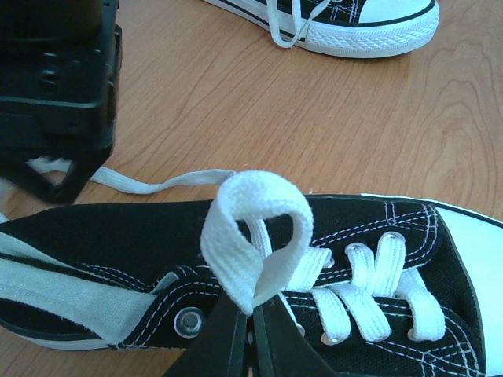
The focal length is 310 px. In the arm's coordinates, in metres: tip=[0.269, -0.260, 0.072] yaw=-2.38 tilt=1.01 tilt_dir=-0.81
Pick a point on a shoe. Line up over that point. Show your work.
Shoe: at (338, 27)
Where the gripper would land: (250, 300)
Error right in the image ~ 0.069 m
Error up in the image ~ 0.216 m
Image right, in the arm's axes = (cos(yaw), sin(yaw)) = (cos(-2.38), sin(-2.38)) = (-0.724, -0.690)
Image up, in the arm's axes = (-sin(yaw), cos(yaw)) = (0.690, -0.724)
Move = error right * image right + error up * image up = 0.069 * (-0.724, -0.690) + 0.216 * (0.690, -0.724) = (0.099, -0.204) m
Goal = tip + move = (0.269, -0.260) + (0.099, -0.204) = (0.368, -0.464) m
Length of the move = sqrt(0.099**2 + (-0.204)**2) = 0.227 m
Lined up to begin with (within 0.02 m)? 0.227 >= 0.02, so no
